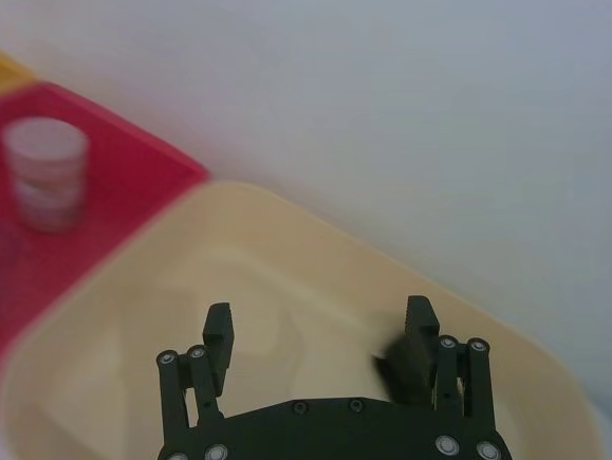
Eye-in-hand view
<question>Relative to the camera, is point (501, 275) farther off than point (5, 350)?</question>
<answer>Yes.</answer>
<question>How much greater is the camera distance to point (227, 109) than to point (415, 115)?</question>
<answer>6.3cm.</answer>
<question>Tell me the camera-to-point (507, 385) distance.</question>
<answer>37.0cm.</answer>
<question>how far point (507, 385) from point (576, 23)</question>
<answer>29.2cm.</answer>
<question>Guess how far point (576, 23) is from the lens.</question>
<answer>26.2cm.</answer>
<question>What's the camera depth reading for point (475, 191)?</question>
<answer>35.6cm.</answer>
